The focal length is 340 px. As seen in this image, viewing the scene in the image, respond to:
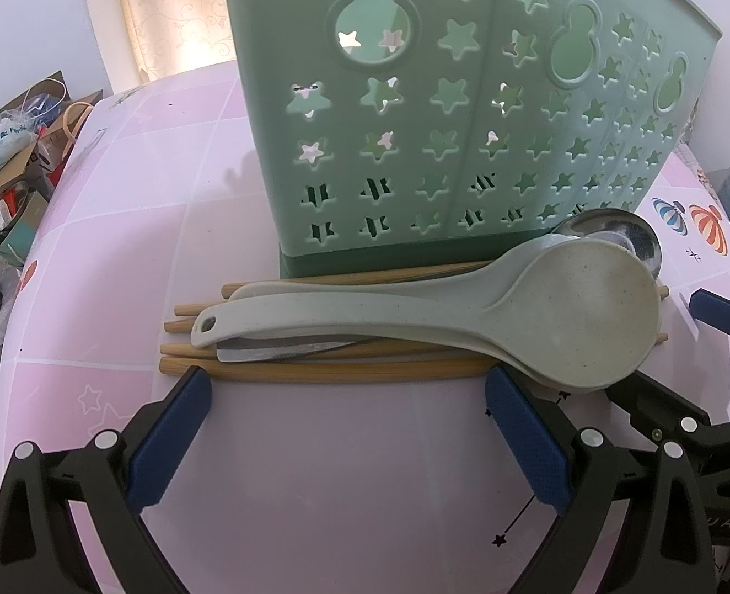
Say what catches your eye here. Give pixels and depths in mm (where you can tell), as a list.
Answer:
- green star-punched utensil holder (457, 107): 77 mm
- metal ladle (617, 234)

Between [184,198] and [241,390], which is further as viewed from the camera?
[184,198]

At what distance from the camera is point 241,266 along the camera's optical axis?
5.45 inches

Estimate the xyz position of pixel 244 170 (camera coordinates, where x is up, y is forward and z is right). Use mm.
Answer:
(72, 176, -69)

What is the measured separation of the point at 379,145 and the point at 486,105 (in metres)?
0.032

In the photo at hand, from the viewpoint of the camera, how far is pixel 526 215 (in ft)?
0.387

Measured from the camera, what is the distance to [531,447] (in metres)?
0.075

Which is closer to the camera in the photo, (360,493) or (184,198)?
(360,493)

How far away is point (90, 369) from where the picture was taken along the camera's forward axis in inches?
4.21

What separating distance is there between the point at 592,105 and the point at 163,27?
5.223 feet

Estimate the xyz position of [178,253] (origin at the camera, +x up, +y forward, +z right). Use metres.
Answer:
(0.020, 0.142, -0.088)

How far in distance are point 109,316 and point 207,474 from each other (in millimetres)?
85

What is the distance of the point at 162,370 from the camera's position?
10.9 centimetres

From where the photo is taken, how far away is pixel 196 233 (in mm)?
149

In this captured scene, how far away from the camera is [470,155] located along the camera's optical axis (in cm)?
9.1

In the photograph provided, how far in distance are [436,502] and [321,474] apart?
0.038 m

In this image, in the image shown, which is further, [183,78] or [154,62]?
[154,62]

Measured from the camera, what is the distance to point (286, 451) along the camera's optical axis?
10.0 cm
